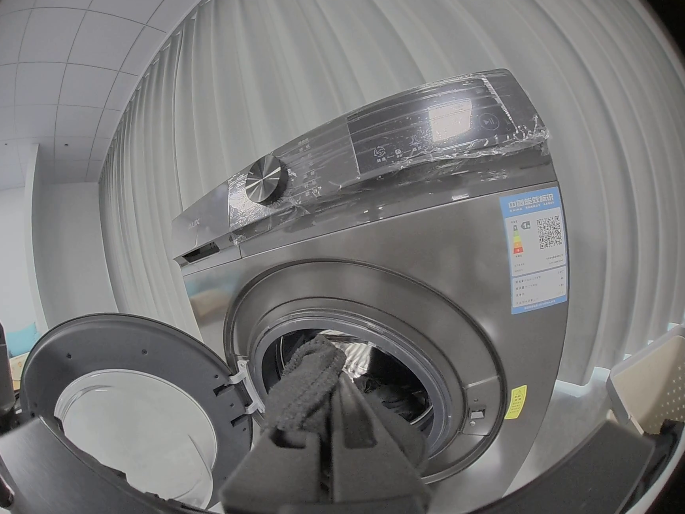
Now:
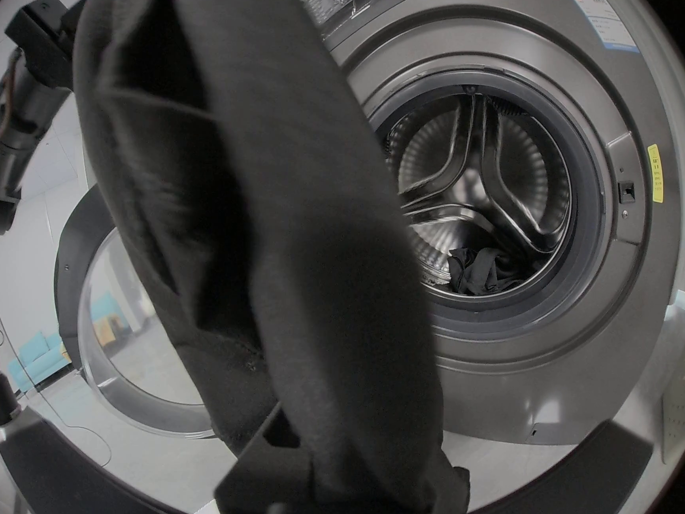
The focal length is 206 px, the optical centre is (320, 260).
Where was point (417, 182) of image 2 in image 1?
hidden
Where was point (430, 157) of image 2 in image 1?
hidden
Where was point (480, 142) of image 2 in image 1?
hidden
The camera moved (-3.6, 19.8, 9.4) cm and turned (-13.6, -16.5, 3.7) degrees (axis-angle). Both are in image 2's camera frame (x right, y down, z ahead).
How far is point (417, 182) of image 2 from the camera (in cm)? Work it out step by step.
In image 1: hidden, so can't triangulate
Depth by eye ≈ 46.9 cm
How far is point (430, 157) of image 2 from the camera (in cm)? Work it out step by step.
In image 1: hidden, so can't triangulate
Depth by eye ≈ 42.2 cm
